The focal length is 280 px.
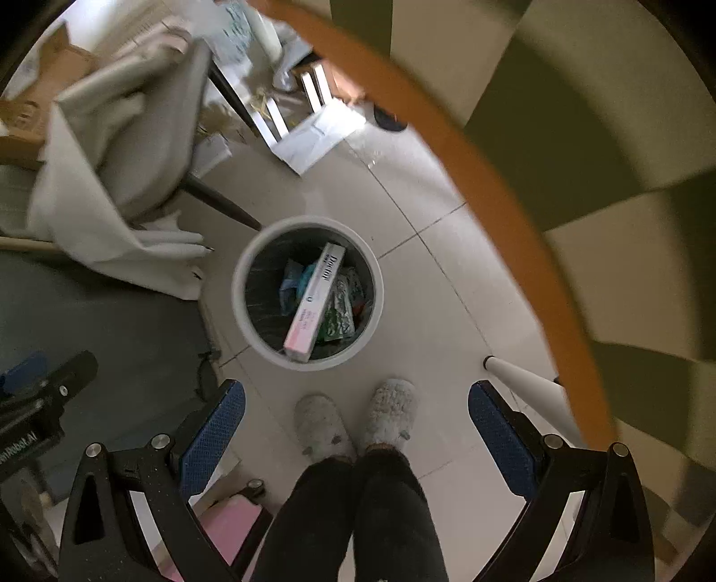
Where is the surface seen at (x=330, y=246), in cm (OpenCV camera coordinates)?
(-4.1, -10.1, 47.6)

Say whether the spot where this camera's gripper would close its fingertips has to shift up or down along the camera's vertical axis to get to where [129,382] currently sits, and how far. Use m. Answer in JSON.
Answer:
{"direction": "down", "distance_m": 0.115}

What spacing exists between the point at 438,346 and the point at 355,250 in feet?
1.204

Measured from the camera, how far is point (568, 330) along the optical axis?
13.8 cm

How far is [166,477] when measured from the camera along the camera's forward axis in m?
0.047

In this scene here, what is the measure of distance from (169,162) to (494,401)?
423 mm

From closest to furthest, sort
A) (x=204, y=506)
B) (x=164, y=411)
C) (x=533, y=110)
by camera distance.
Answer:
(x=533, y=110) → (x=164, y=411) → (x=204, y=506)

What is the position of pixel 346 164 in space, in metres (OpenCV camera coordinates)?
(-0.023, -0.379, 0.683)

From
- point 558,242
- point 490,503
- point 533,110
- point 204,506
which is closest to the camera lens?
point 533,110

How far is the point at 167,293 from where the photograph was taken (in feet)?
1.866

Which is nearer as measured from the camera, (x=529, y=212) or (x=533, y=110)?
(x=533, y=110)

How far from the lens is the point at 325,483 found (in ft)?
1.612

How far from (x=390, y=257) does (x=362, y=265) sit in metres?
0.243

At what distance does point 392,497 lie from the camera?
389 millimetres

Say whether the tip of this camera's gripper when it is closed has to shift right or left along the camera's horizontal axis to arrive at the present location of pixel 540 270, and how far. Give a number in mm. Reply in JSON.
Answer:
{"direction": "right", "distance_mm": 113}

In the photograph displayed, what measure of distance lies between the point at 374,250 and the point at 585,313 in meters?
0.585

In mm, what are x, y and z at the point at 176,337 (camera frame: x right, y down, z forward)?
(-437, 81, 572)

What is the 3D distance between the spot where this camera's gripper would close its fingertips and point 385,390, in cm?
54.2

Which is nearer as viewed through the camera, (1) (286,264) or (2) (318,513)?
(2) (318,513)

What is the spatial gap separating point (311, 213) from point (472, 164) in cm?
59.7

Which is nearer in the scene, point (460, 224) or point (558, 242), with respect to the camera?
point (558, 242)

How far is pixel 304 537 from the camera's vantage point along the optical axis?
0.318 metres

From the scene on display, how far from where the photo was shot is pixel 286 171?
692 millimetres

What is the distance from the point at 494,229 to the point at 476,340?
1.880ft

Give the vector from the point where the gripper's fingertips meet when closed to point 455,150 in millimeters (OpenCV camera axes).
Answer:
(62, -133, 17)

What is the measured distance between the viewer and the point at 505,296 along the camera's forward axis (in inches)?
26.09

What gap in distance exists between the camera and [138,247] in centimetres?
33.8
